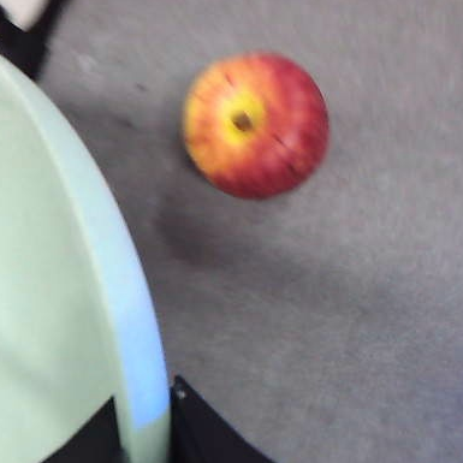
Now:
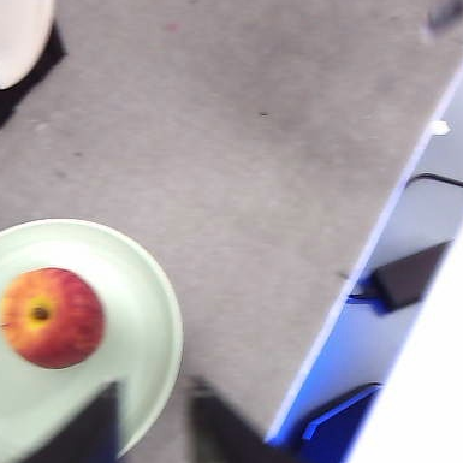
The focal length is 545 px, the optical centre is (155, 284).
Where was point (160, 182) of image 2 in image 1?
hidden
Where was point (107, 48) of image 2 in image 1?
out of view
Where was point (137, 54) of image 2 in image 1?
out of view
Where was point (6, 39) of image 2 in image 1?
out of view
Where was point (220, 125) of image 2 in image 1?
out of view
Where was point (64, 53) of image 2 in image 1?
out of view
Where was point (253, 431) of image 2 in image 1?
on the gripper
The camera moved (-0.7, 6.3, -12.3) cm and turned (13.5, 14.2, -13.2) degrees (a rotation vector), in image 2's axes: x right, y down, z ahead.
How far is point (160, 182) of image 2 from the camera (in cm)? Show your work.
Same point in image 1: hidden, so can't triangulate
Depth by eye ~ 46.9 cm
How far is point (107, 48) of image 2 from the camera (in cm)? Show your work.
Same point in image 1: out of view, so can't triangulate
Depth by eye ~ 53.2 cm
